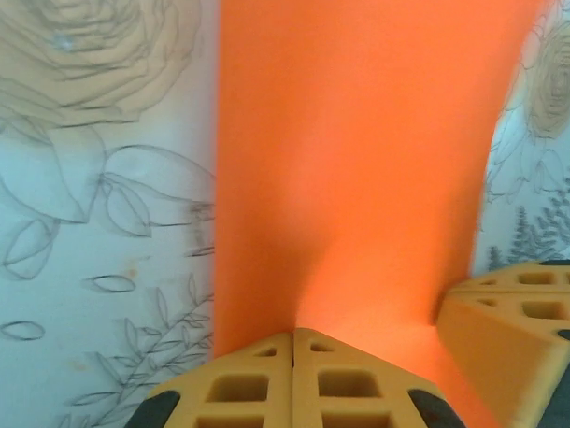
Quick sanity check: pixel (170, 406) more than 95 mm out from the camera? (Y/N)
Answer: N.
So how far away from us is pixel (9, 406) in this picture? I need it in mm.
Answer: 64
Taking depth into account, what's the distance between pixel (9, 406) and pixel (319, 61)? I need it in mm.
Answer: 87
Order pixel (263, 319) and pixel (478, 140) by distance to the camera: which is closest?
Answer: pixel (263, 319)
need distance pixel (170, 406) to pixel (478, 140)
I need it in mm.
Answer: 108
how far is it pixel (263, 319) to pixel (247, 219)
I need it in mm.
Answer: 26
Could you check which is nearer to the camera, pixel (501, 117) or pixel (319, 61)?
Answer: pixel (319, 61)
